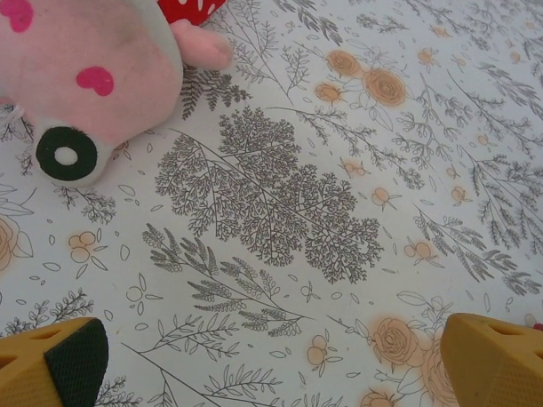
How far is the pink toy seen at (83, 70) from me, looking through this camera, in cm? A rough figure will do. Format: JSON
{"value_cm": 16}
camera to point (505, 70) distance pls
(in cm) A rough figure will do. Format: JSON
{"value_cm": 35}
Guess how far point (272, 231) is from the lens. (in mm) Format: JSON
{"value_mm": 223}
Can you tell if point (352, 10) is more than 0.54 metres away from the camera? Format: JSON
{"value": false}
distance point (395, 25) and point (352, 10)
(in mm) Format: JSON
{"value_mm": 45}
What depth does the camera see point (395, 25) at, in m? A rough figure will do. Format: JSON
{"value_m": 0.34}
